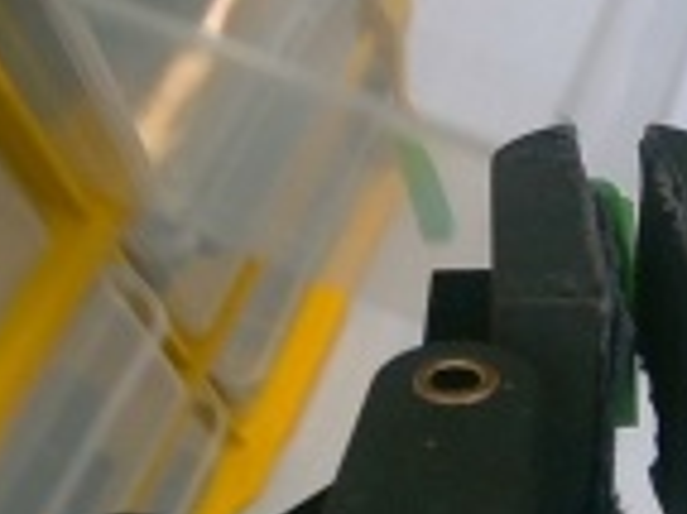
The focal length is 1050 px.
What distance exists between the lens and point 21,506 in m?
0.216

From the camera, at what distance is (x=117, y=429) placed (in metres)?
0.265

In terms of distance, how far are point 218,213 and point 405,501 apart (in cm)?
13.3

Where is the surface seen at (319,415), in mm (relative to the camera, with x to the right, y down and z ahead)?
(-7, 60, 419)

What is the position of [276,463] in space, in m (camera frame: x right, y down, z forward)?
(-0.023, 0.076, 0.408)

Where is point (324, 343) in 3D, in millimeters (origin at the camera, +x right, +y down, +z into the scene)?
(-5, 32, 408)

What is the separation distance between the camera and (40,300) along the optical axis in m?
0.208

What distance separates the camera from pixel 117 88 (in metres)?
0.151

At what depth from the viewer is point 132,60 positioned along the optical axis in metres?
0.143

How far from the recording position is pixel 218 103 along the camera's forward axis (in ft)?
0.481

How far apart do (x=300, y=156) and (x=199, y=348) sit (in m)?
0.151

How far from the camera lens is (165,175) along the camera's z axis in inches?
7.06

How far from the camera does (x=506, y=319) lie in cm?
7.7

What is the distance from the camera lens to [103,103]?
0.157 metres
